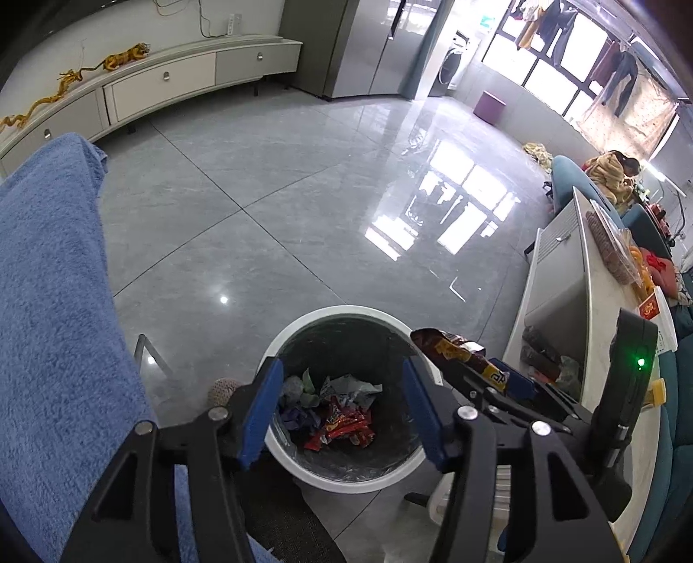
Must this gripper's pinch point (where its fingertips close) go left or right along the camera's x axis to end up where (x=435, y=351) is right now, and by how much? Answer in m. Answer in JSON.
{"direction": "right", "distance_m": 0.074}

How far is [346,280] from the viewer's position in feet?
2.376

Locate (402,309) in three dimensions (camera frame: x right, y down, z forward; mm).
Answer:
(165, 49, 719)

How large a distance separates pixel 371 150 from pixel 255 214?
0.702 m

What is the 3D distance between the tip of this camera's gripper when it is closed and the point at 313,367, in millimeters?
366

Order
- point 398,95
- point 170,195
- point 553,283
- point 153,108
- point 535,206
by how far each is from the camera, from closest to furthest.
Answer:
point 553,283, point 170,195, point 153,108, point 535,206, point 398,95

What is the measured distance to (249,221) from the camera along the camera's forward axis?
29.57 inches

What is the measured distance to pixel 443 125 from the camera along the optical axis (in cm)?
171.5

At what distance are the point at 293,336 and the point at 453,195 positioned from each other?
1.104 m

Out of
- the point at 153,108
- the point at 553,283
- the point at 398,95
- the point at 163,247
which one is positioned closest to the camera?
the point at 553,283

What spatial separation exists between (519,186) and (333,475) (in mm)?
2081

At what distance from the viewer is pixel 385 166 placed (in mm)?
1089

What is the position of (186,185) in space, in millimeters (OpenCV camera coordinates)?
(-560, -380, 775)

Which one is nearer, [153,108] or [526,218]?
[153,108]

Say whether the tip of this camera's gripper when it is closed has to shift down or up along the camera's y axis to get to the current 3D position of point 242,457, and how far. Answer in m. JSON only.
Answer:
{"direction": "down", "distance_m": 0.018}

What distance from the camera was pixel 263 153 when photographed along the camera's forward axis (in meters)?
0.951

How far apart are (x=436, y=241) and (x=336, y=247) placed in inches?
14.97

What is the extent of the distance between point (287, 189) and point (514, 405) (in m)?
0.899

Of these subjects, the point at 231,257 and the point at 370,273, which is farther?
the point at 370,273

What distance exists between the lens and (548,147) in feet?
7.226

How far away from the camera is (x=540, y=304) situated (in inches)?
23.03

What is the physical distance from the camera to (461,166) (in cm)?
134.9

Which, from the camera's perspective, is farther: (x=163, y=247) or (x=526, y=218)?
(x=526, y=218)

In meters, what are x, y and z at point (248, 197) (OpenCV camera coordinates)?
(-0.312, -0.312, 0.803)

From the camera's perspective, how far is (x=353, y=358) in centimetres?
45.5

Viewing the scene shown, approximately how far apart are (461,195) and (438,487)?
1.197 m

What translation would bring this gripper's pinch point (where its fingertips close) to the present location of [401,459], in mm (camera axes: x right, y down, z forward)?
(77, 184, 160)
